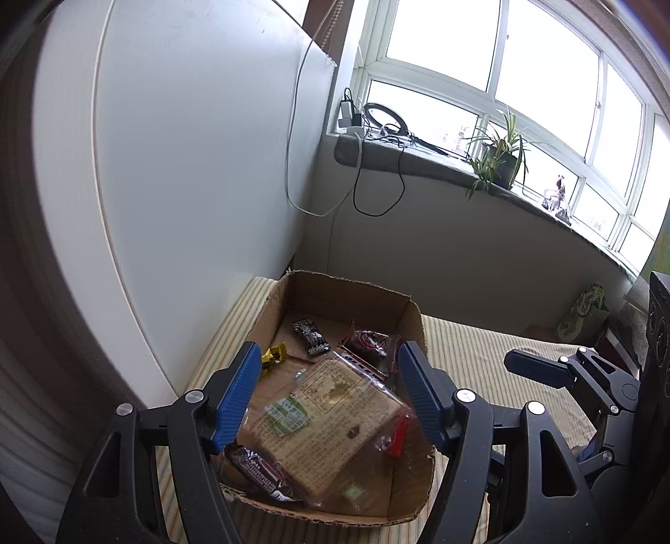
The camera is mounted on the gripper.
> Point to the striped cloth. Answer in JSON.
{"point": [473, 360]}
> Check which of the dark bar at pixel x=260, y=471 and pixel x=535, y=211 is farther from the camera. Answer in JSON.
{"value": "pixel x=535, y=211"}
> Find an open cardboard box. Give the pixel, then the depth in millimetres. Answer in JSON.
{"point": [413, 320], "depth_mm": 294}
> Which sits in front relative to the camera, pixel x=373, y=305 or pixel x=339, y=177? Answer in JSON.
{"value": "pixel x=373, y=305"}
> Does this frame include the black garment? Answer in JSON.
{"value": false}
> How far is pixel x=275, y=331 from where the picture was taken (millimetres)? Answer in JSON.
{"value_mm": 303}
